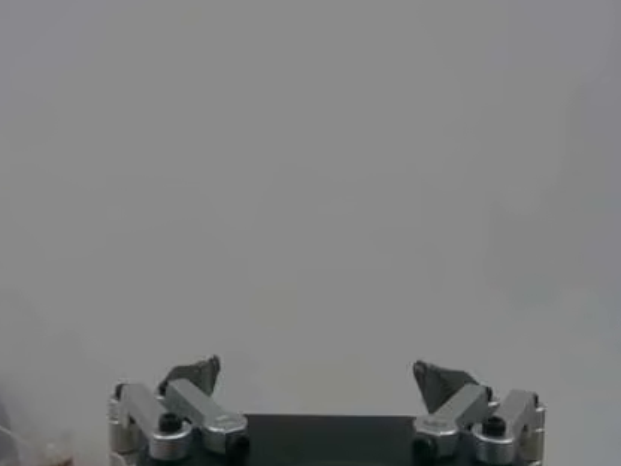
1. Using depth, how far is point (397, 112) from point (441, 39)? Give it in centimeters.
10.7
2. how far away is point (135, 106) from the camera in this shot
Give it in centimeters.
68.8
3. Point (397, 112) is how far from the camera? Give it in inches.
25.8
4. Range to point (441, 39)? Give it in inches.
25.6
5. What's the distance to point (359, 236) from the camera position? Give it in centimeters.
65.7
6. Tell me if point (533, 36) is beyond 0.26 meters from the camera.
Yes.
